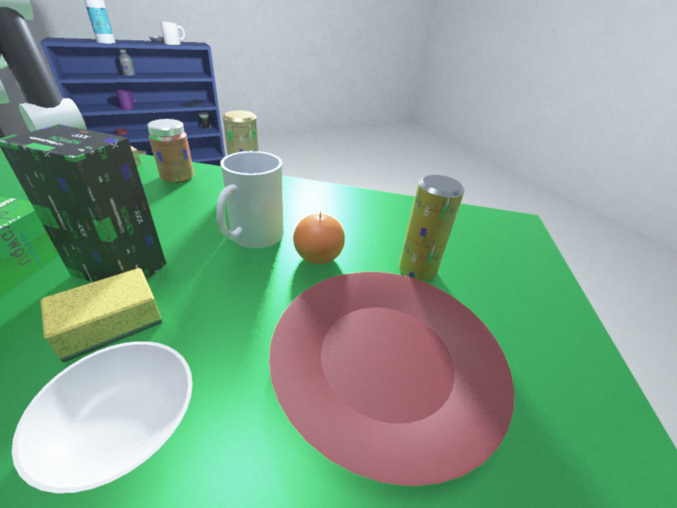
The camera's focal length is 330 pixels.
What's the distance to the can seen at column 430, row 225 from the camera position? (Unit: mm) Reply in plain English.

That's 390mm.

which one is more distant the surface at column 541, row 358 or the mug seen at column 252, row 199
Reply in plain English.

Probably the mug seen at column 252, row 199.

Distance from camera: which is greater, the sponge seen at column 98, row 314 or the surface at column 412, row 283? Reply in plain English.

the surface at column 412, row 283

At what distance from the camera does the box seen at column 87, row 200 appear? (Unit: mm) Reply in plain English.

It's roughly 316mm from the lens.

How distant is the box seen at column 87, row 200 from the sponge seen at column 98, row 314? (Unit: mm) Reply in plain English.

Close to 110mm.

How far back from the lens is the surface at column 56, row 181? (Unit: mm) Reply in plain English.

Its depth is about 314mm.

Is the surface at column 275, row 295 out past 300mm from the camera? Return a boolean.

True

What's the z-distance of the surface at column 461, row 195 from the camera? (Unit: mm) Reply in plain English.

373mm from the camera.

